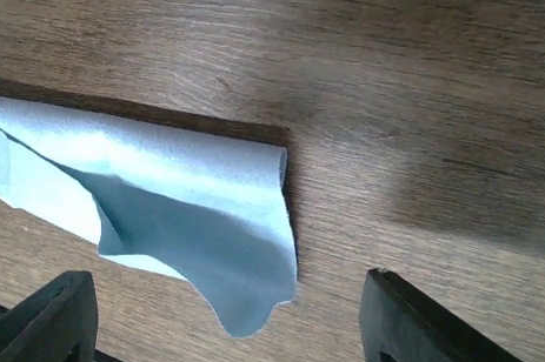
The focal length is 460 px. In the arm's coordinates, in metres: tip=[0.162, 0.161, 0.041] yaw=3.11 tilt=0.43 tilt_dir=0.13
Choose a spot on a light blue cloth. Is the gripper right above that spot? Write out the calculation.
Light blue cloth: at (174, 202)
Spot straight below the gripper: (275, 215)
Error right in the image ≈ -0.030 m
Error up in the image ≈ -0.005 m (measured parallel to the ground, though from here the point appears above the landing spot)
Image right, in the arm's axes = (cos(yaw), sin(yaw)) = (cos(3.11), sin(3.11)) = (-1.000, 0.032)
Image up, in the arm's axes = (-sin(yaw), cos(yaw)) = (-0.032, -1.000)
Move = error right × image right + error up × image up = -0.030 × (-1.000, 0.032) + (-0.005) × (-0.032, -1.000) = (0.030, 0.004) m
Target = tip + move = (0.162, 0.161) + (0.030, 0.004) = (0.192, 0.165) m
Length of the move = √(0.030² + 0.004²) = 0.030 m
Lined up (within 0.02 m)? 0.030 ≥ 0.02, so no
